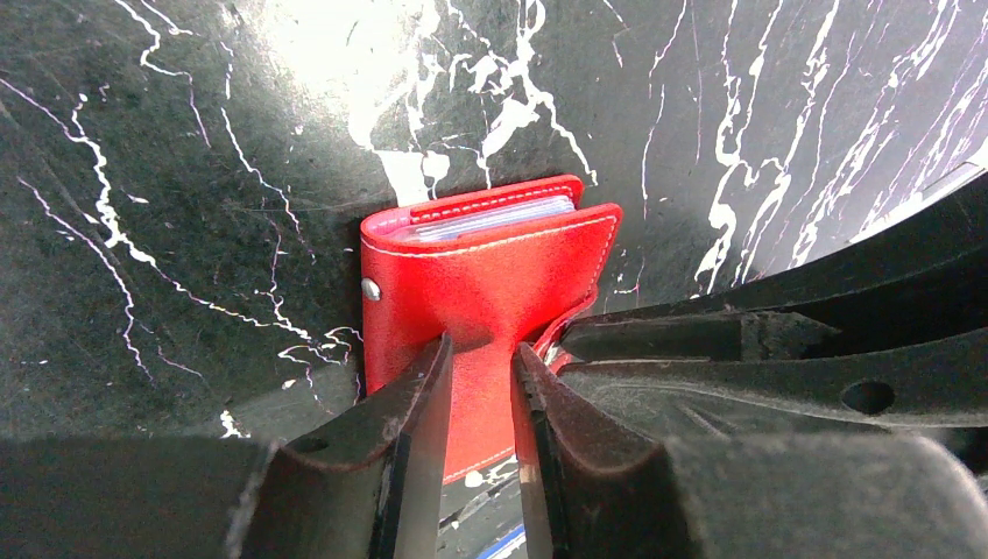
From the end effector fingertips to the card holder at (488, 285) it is 2cm.
